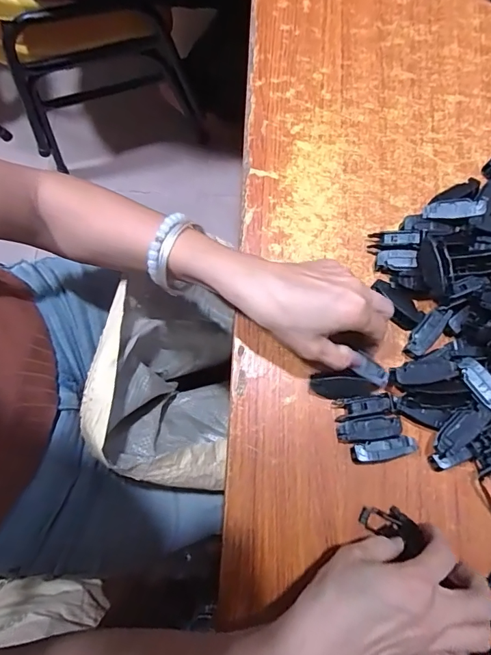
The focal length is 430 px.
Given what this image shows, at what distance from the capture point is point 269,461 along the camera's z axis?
1.154ft

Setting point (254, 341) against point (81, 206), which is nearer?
point (81, 206)

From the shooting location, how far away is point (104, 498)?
439mm

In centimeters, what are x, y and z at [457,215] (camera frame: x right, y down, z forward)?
(17.8, -9.4, 36.6)

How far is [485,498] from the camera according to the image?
34.6cm

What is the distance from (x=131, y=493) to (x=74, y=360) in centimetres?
15.0

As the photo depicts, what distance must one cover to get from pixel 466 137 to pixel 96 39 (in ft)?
2.080

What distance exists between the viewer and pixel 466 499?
13.64 inches

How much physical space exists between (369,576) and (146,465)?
0.190m

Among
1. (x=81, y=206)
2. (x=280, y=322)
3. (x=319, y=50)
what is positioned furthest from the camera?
(x=319, y=50)

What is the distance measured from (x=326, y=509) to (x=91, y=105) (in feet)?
3.488

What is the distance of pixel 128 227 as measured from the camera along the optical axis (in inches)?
13.10

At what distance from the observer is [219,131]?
104.4 cm

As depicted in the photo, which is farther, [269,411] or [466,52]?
[466,52]

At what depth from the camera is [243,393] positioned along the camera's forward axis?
0.363 metres

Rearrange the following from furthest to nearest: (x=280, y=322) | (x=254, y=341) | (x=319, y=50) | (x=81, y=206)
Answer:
(x=319, y=50), (x=254, y=341), (x=81, y=206), (x=280, y=322)

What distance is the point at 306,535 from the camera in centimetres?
34.2

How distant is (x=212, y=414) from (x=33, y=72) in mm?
649

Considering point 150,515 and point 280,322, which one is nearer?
point 280,322

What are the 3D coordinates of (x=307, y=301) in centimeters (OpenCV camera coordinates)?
(4.2, -1.8, 29.8)

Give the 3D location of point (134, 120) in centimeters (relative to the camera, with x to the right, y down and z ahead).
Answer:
(-27.1, -50.5, 106.0)

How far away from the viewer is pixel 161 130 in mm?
1075

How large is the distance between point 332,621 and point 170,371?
34.4cm
